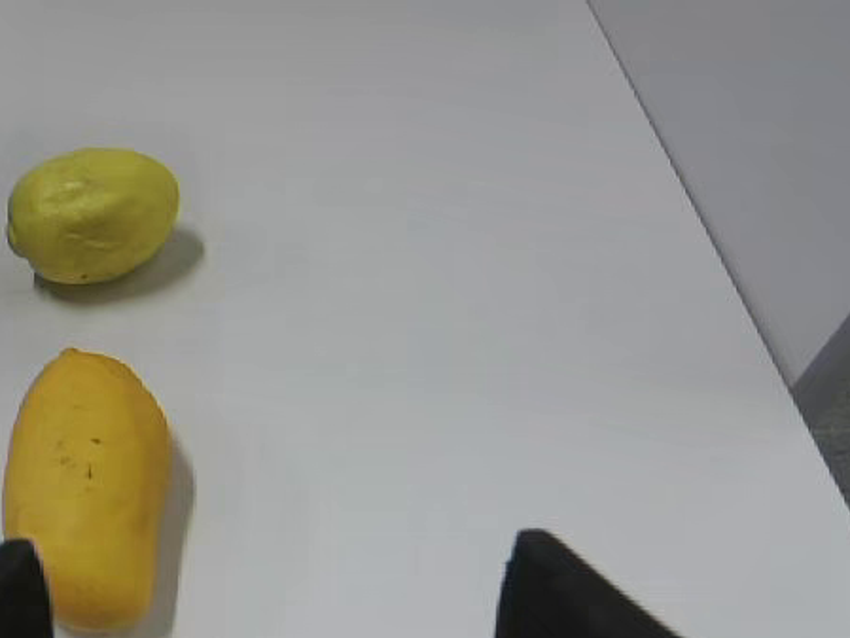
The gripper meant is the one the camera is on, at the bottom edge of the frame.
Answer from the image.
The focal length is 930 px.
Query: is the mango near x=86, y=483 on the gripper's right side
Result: No
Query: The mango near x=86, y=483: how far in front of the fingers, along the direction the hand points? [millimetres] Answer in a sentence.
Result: For the fingertips to be even with the mango near x=86, y=483, the arm must advance 200 millimeters.
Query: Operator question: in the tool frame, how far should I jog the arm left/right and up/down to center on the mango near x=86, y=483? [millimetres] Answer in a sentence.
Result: The sideways and vertical offset from the gripper's axis to the mango near x=86, y=483 is 67 millimeters left and 88 millimeters down.
